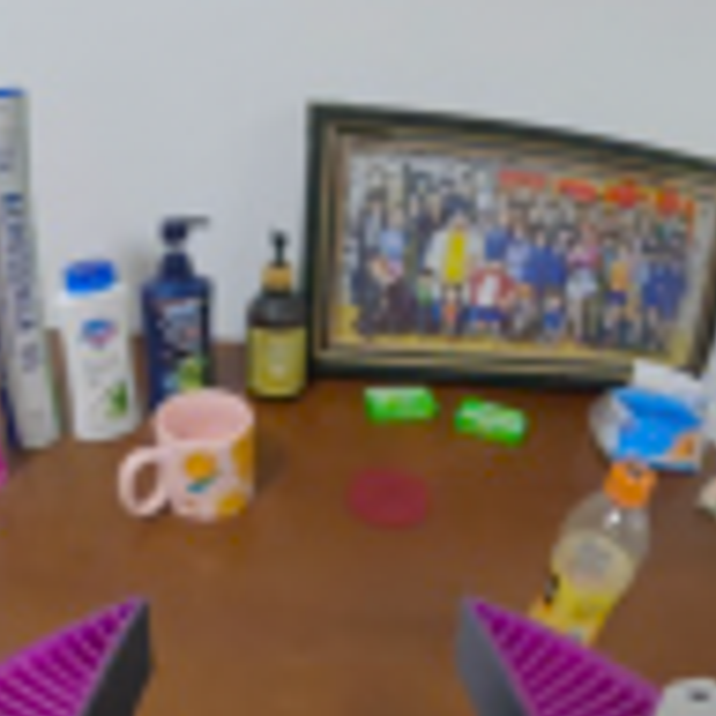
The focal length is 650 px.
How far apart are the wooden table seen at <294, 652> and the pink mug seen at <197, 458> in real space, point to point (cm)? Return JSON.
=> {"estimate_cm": 19.7}
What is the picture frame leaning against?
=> The framed photo stands on the table against the white wall.
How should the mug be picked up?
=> Grip it by the handle or around its body, keeping it upright in case it holds liquid.
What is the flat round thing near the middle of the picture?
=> It is a dark red disc, possibly a coaster, lying on the table.
